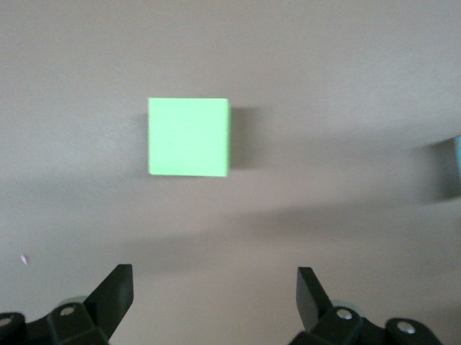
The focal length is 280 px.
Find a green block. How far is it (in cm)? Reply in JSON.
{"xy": [188, 127], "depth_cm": 21.8}
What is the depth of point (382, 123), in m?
0.269
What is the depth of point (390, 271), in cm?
28.4
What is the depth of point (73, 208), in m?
0.289
